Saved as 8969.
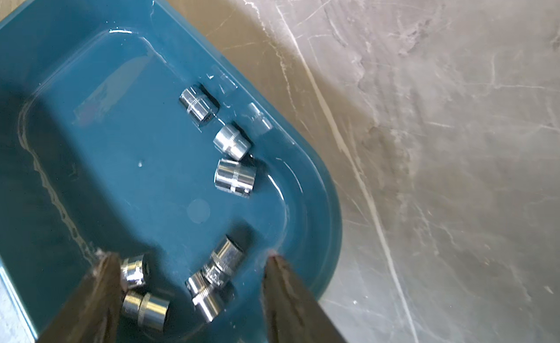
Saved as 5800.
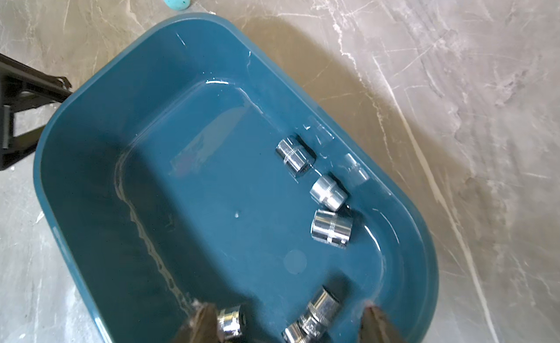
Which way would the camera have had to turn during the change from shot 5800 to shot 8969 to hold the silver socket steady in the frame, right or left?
Left.
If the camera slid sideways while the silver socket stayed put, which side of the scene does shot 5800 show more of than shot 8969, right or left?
Left.
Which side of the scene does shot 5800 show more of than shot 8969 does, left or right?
Left.
